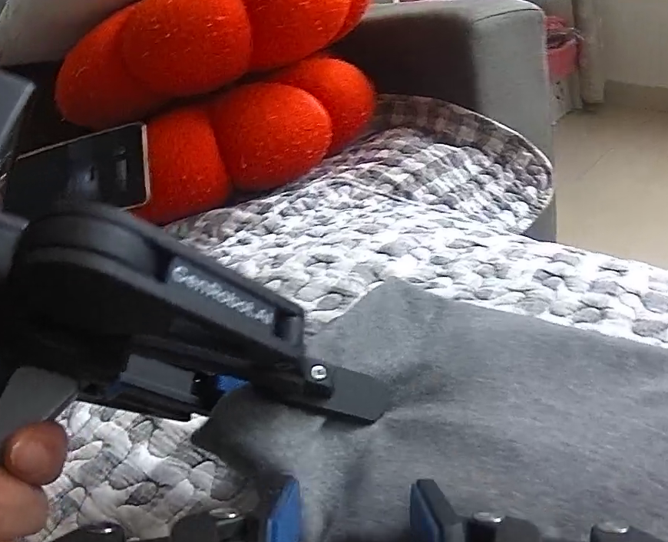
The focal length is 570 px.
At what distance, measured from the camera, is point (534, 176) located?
0.589m

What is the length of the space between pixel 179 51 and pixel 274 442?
40.7 centimetres

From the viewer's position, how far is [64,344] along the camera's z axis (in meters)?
0.154

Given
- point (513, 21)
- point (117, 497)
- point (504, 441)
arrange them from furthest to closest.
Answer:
point (513, 21), point (117, 497), point (504, 441)

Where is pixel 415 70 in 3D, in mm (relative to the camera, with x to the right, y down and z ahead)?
(92, -235, 633)

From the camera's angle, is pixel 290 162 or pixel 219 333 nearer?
pixel 219 333

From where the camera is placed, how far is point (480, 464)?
170 mm

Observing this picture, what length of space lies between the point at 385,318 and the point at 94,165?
0.341 metres

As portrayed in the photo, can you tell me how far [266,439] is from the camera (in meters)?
0.190

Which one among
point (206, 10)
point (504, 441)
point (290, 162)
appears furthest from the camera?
point (290, 162)

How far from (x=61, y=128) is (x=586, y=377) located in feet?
2.480

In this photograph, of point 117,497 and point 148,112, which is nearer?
point 117,497

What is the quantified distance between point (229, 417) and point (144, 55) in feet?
1.337

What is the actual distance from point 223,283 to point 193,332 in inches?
0.63

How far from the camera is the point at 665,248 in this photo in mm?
1053

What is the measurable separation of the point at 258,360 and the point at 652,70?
2.055 metres

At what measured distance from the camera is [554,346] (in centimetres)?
21.4

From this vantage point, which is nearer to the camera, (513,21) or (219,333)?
(219,333)

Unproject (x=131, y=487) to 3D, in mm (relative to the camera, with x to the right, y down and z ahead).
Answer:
(-96, 99, 242)

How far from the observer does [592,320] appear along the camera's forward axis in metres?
0.278

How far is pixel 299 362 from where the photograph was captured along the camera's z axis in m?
0.173

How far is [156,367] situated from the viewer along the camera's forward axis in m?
0.215

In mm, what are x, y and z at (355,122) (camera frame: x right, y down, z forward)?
(22, -158, 590)
